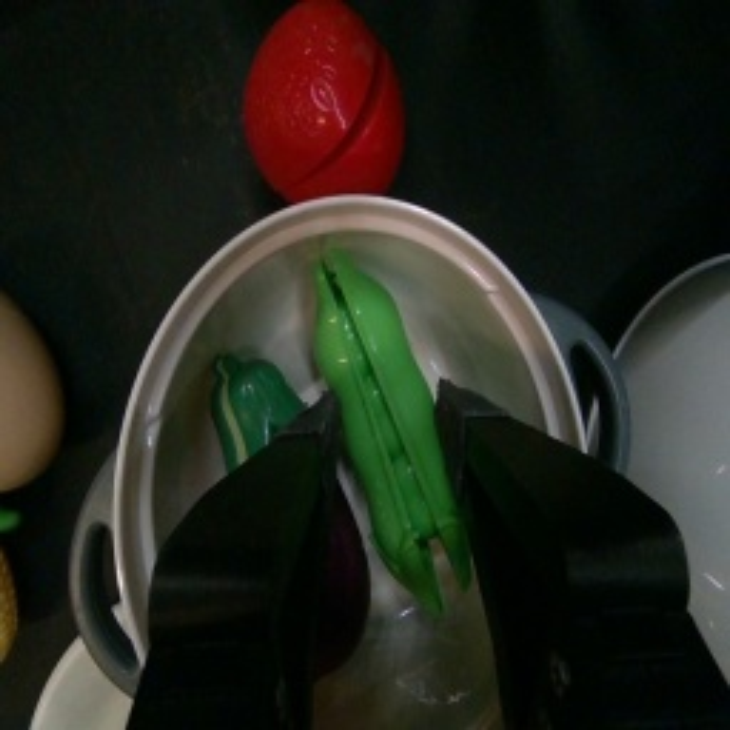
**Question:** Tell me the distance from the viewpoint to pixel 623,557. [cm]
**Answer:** 7.1 centimetres

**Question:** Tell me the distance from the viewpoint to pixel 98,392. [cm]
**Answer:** 16.3 centimetres

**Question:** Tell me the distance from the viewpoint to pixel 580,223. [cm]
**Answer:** 16.3 centimetres

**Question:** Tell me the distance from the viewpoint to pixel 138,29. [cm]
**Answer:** 16.2 centimetres

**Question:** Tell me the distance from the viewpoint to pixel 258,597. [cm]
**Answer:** 7.0 centimetres

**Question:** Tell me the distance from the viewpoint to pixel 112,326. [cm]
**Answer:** 16.3 centimetres

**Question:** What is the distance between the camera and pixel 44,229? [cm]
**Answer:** 16.2 centimetres

